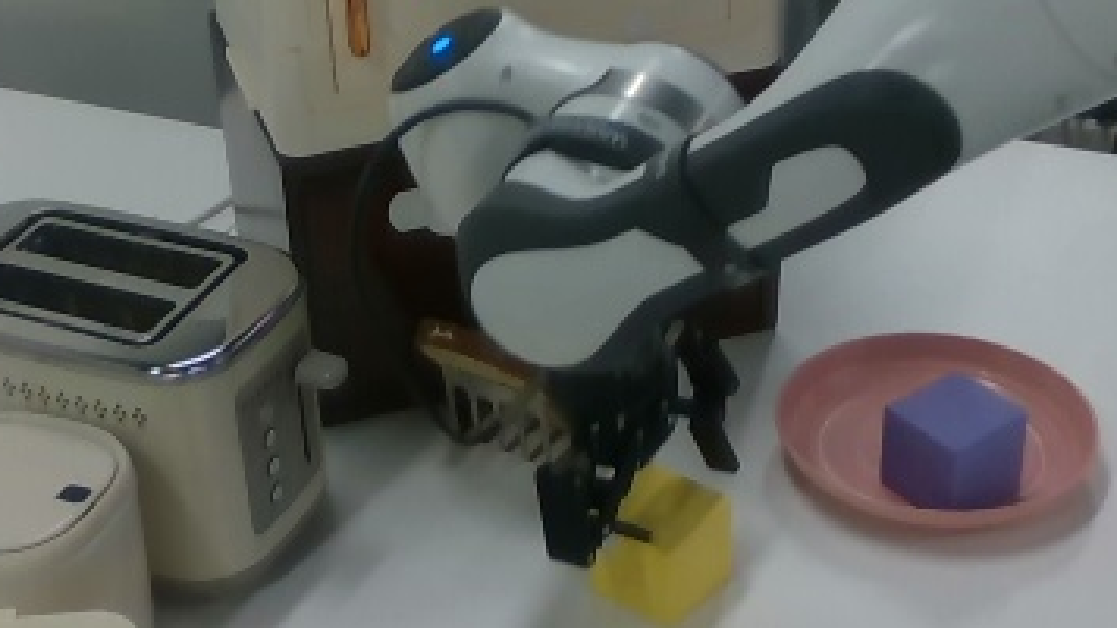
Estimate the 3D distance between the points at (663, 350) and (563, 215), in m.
0.24
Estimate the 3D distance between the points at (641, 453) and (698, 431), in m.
0.08
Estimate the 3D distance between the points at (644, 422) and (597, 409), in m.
0.05
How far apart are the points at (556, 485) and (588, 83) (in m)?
0.25
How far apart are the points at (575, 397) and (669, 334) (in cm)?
9.8
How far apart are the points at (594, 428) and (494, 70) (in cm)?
23.1
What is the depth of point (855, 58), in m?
0.75
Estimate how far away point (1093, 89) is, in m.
0.73
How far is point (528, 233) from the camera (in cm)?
85.3
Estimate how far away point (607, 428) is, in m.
1.06
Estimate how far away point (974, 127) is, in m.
0.74
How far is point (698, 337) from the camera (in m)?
1.10
